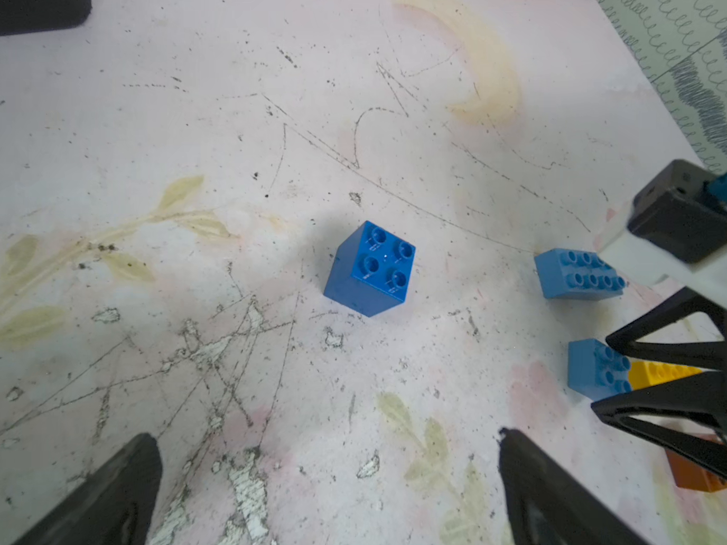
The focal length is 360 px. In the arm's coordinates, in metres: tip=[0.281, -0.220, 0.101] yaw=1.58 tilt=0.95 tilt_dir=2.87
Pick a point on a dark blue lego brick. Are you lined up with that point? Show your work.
Dark blue lego brick: pixel (371, 269)
Going straight down, the gripper lands at: (265, 440)
Offset right in the picture: about 0.040 m
Offset up in the picture: about 0.072 m
Picture right, in the arm's axes = (cos(yaw), sin(yaw)) = (cos(1.58), sin(1.58)) = (-0.009, 1.000)
Picture up, in the arm's axes = (-sin(yaw), cos(yaw)) = (-1.000, -0.009)
Move = offset right * picture right + offset up * picture up = 0.040 * (-0.009, 1.000) + 0.072 * (-1.000, -0.009) = (-0.072, 0.039) m
New position = tip + move = (0.281, -0.220) + (-0.072, 0.039) = (0.209, -0.181) m
Distance to move = sqrt((-0.072)^2 + 0.039^2) = 0.082 m
Lined up (within 0.02 m)? 0.082 >= 0.02, so no
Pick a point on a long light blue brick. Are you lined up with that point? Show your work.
Long light blue brick: pixel (577, 274)
Going straight down, the gripper lands at: (265, 440)
Offset right in the picture: about 0.218 m
Offset up in the picture: about 0.098 m
Picture right, in the arm's axes = (cos(yaw), sin(yaw)) = (cos(1.58), sin(1.58)) = (-0.009, 1.000)
Picture up, in the arm's axes = (-sin(yaw), cos(yaw)) = (-1.000, -0.009)
Move = offset right * picture right + offset up * picture up = 0.218 * (-0.009, 1.000) + 0.098 * (-1.000, -0.009) = (-0.100, 0.217) m
New position = tip + move = (0.281, -0.220) + (-0.100, 0.217) = (0.181, -0.003) m
Distance to move = sqrt((-0.100)^2 + 0.217^2) = 0.239 m
Lined up (within 0.02 m)? 0.239 >= 0.02, so no
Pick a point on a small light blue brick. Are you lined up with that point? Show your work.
Small light blue brick: pixel (593, 369)
Going straight down, the gripper lands at: (265, 440)
Offset right in the picture: about 0.217 m
Offset up in the picture: about 0.036 m
Picture right, in the arm's axes = (cos(yaw), sin(yaw)) = (cos(1.58), sin(1.58)) = (-0.009, 1.000)
Picture up, in the arm's axes = (-sin(yaw), cos(yaw)) = (-1.000, -0.009)
Move = offset right * picture right + offset up * picture up = 0.217 * (-0.009, 1.000) + 0.036 * (-1.000, -0.009) = (-0.038, 0.217) m
New position = tip + move = (0.281, -0.220) + (-0.038, 0.217) = (0.243, -0.003) m
Distance to move = sqrt((-0.038)^2 + 0.217^2) = 0.220 m
Lined up (within 0.02 m)? 0.220 >= 0.02, so no
